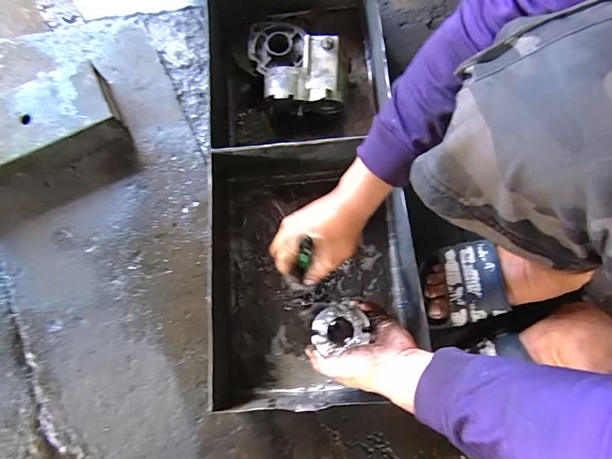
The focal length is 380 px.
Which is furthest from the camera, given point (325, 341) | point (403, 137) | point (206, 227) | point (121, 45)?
point (121, 45)

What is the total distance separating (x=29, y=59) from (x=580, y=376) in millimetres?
967

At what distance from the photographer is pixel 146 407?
579mm

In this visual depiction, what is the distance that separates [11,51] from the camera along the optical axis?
73.0 centimetres

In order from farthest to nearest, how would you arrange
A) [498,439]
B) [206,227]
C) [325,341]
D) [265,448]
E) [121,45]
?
[121,45] > [206,227] > [265,448] > [325,341] > [498,439]

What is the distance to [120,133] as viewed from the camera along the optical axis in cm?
66.1

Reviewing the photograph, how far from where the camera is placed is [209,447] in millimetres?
566

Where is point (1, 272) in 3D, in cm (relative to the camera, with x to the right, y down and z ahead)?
(-49.6, 6.9, 62.9)

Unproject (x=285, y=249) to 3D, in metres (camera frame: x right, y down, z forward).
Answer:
(-0.024, 0.023, 0.451)

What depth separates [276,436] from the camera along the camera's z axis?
572 mm

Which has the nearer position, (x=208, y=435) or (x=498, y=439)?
(x=498, y=439)

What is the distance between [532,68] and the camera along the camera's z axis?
8.02 inches

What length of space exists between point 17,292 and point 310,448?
52.4 centimetres

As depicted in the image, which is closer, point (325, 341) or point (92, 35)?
point (325, 341)

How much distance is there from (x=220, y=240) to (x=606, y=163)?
516mm

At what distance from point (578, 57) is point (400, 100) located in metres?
0.196

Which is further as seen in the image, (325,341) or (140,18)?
(140,18)

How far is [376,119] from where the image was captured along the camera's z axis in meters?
0.413

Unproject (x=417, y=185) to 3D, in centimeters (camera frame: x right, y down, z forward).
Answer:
(8.4, -3.4, 28.3)

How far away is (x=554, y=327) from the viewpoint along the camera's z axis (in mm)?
512

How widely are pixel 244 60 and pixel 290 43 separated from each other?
9.0 cm

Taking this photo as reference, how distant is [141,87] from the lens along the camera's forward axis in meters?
0.703

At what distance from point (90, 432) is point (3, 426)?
0.131m
